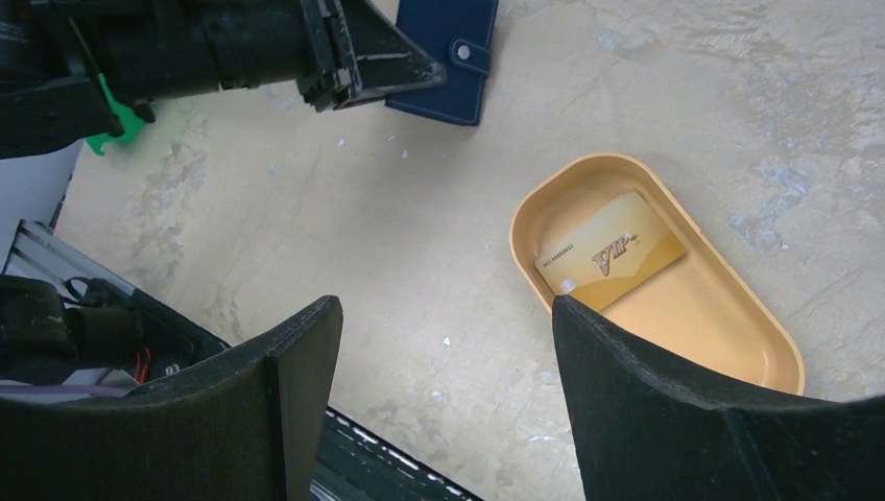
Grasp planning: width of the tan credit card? Roughly 55 mm.
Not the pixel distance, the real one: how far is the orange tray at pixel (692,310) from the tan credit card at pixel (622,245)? Straight line: 60 mm.
